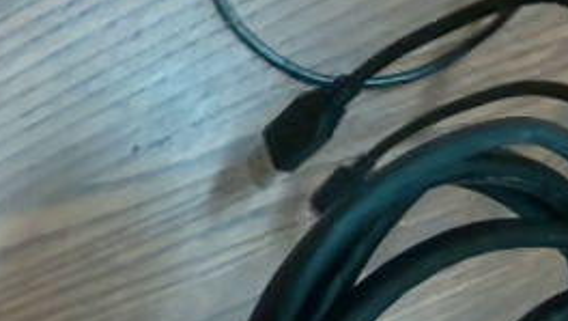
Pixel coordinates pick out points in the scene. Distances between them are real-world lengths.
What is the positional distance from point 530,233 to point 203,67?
206mm

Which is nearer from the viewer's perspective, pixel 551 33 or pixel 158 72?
pixel 158 72

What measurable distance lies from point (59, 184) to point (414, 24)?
0.170m

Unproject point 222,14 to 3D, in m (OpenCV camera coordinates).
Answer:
(-0.026, -0.062, 0.301)

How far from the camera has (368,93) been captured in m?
0.315

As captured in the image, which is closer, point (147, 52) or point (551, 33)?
point (147, 52)

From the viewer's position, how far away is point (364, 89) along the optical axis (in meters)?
0.315

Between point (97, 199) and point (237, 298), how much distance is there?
0.073 meters

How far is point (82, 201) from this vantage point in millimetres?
287

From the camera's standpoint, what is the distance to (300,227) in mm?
306

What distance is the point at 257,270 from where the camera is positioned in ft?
0.989

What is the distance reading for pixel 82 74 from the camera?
11.35 inches

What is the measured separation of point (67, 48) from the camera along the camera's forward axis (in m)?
0.287

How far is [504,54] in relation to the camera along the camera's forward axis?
1.083 feet

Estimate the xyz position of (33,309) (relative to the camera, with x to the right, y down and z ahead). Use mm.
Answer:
(-103, 61, 281)

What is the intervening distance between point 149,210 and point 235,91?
6.2cm

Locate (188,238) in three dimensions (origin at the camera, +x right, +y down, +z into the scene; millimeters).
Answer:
(-41, 33, 296)

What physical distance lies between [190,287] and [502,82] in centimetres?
17.1

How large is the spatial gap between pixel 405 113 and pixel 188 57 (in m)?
0.100

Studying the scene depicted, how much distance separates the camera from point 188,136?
0.297 metres
